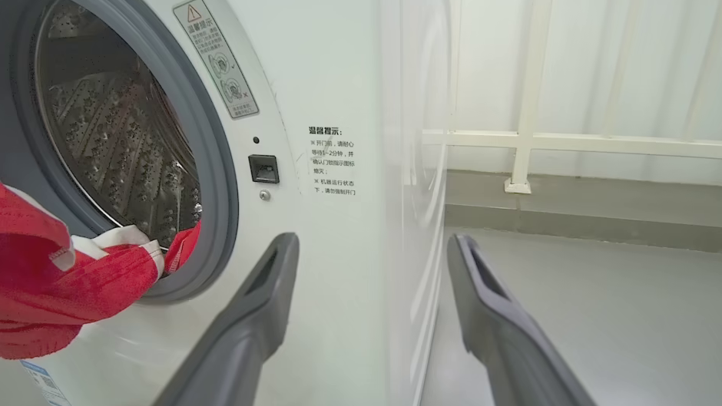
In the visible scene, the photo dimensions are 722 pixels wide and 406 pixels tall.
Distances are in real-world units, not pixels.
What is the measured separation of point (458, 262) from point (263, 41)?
0.190 m

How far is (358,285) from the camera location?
28.6 cm

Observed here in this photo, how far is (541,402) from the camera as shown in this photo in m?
0.061

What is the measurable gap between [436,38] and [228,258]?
1.051ft

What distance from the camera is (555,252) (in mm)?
1008

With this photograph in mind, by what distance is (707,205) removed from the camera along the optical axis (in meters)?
1.037

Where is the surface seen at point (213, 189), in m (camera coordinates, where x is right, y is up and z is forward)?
(-0.123, 0.011, 0.309)

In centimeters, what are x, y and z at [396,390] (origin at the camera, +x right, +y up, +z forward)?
(3.4, -18.6, 36.6)

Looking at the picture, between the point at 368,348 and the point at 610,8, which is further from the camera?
the point at 610,8

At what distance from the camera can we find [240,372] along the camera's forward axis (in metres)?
0.068

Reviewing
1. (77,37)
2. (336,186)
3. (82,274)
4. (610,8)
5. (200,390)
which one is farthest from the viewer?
(610,8)

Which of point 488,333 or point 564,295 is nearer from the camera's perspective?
point 488,333

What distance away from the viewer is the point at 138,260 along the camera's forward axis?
36.4cm

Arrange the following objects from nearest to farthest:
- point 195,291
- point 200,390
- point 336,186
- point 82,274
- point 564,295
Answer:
point 200,390 → point 336,186 → point 82,274 → point 195,291 → point 564,295

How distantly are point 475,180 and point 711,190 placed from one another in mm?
700

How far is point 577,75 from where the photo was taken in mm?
1114

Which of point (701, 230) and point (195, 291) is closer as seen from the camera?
point (195, 291)

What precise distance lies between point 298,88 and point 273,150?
6.3 cm

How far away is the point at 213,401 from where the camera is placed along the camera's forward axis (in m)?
0.060

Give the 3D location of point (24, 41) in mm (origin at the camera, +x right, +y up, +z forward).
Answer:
(-360, 172, 388)

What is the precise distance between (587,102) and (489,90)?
0.951 feet

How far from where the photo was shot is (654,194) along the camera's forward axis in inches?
44.00

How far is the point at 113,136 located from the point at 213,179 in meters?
0.480
